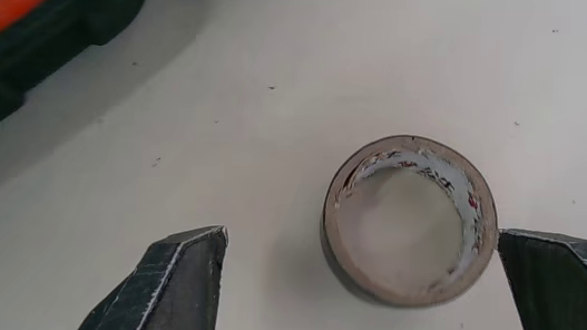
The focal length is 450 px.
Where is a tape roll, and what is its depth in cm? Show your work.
Pixel: (419, 155)
Endpoints: (321, 221), (496, 221)
Span in pixels = 496 - 321 = 175 px
True span ≈ 5.3 cm
Distance = focal length × true span / span in pixels = 450 × 5.3 / 175 = 13.6 cm
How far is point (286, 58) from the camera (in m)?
0.16
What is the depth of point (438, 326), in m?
0.14
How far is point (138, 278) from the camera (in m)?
0.07
